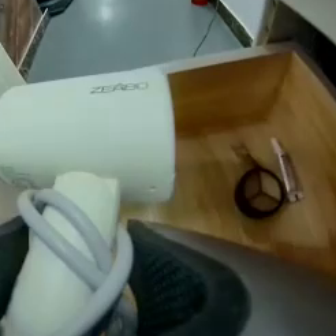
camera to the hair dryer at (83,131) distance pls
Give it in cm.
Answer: 8.6
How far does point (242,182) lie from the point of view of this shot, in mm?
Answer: 256
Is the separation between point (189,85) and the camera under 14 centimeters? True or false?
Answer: false
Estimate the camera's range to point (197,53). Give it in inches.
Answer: 45.2
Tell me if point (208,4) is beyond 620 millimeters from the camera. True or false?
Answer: true
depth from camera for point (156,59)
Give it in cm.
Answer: 111.8
